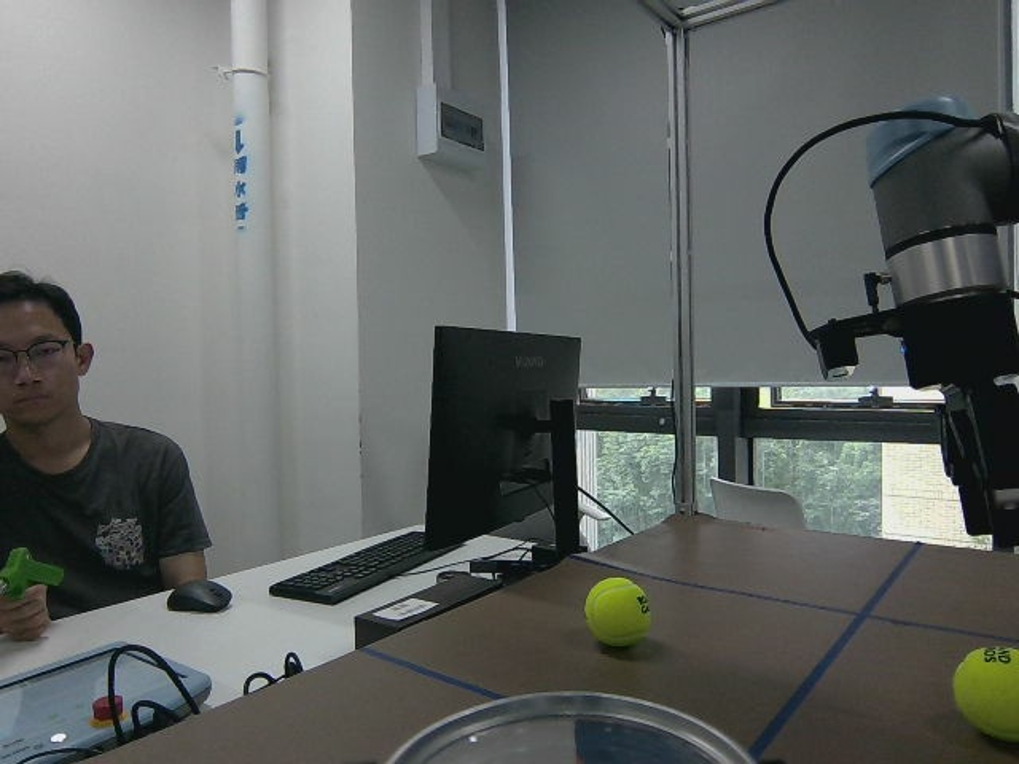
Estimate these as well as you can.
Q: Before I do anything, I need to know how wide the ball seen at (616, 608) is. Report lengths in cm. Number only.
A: 6.4
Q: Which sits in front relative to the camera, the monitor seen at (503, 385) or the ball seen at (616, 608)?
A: ball
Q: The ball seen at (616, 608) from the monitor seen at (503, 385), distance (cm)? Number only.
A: 51.3
